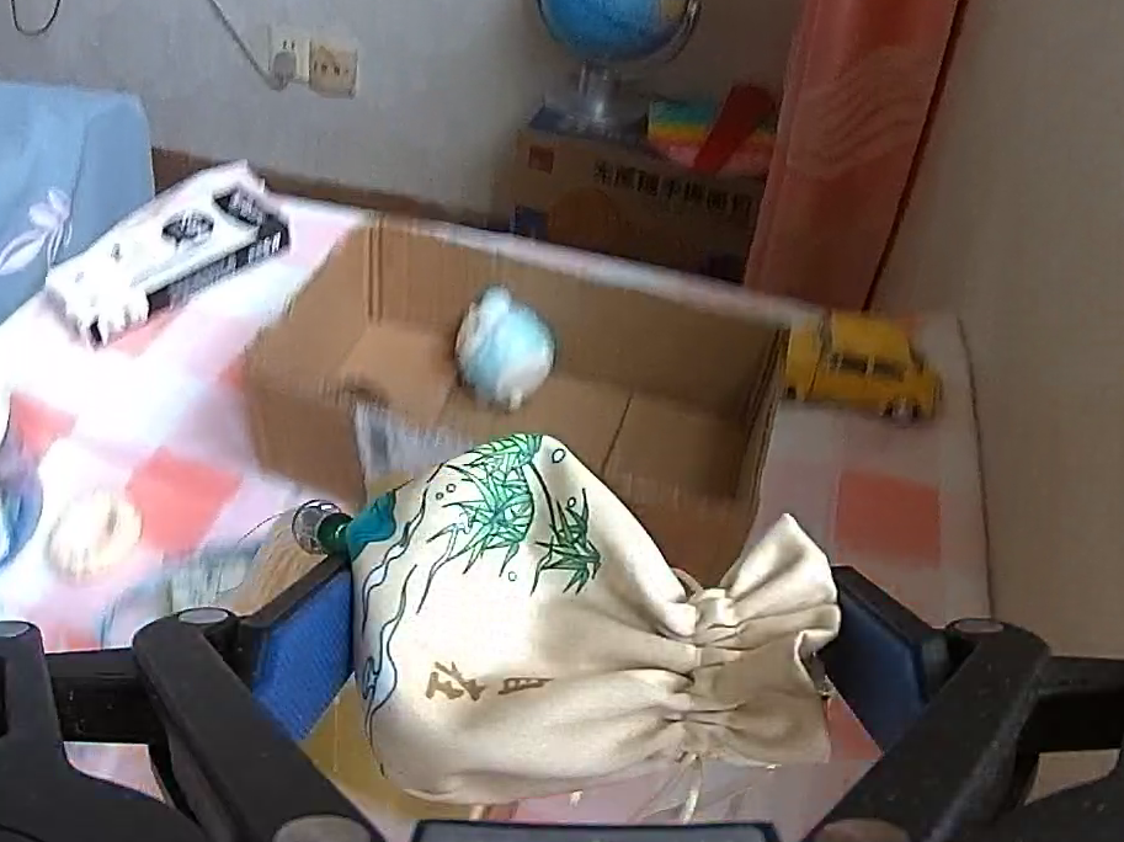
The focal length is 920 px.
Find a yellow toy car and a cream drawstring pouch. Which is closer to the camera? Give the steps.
Yellow toy car: pixel (856, 360), depth: about 49.8 cm
Cream drawstring pouch: pixel (534, 649), depth: about 11.3 cm
Depths: 11.3 < 49.8
Answer: cream drawstring pouch
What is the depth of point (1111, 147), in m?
0.39
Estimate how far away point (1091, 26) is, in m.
0.44
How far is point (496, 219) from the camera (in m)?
1.53
